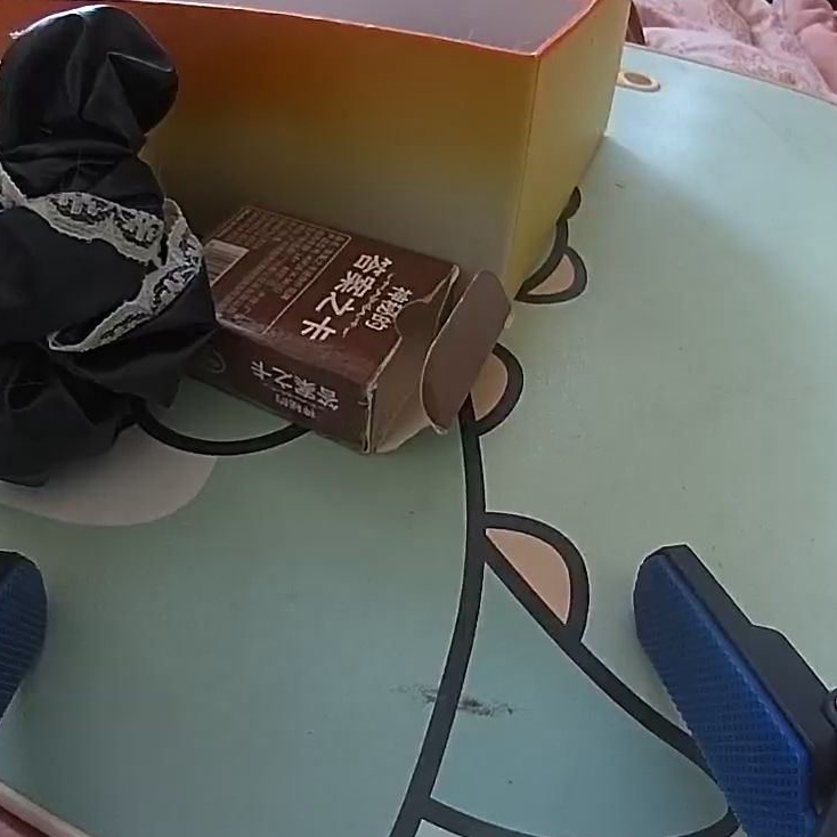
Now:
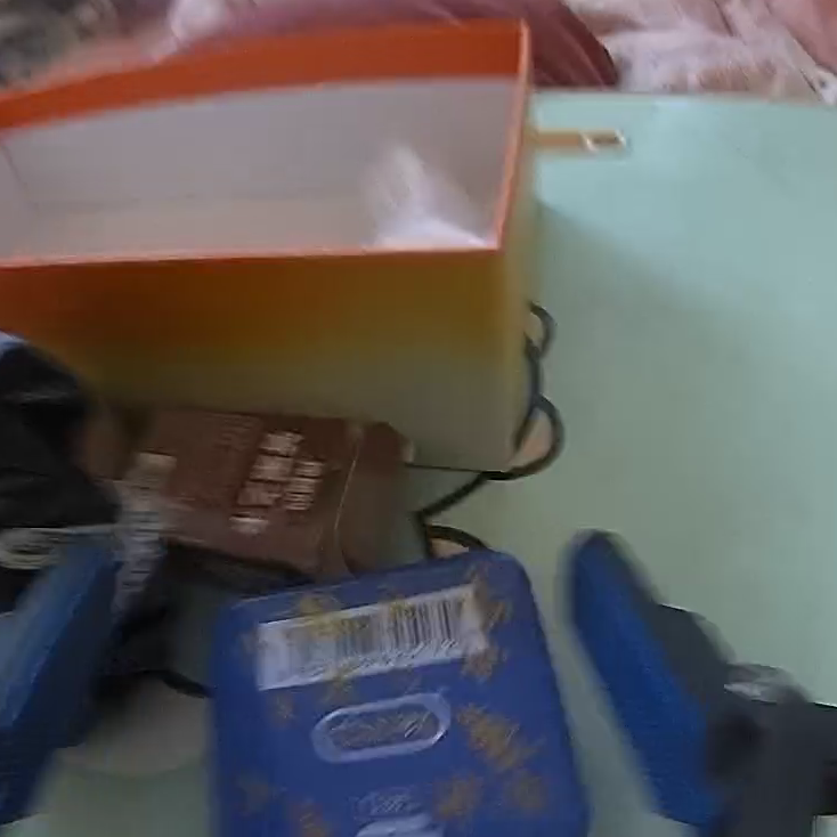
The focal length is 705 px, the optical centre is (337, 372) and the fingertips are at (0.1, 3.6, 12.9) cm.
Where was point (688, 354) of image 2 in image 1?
[714, 260]
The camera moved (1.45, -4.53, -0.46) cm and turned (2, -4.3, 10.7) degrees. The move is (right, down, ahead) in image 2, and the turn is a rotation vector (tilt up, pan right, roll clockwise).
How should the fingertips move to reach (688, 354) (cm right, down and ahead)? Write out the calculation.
In image 1: (714, 260)
Lens distortion: too large to triangulate
Depth ≈ 18.7 cm
Right of the camera ≈ 10.2 cm
Down from the camera ≈ -0.5 cm
From the fingertips = (right, down, depth) - fingertips = (10.2, -0.5, 18.7) - (0.1, 3.6, 12.9) = (10.1, -4.1, 5.8) cm
Would the fingertips close on that exact spot? no
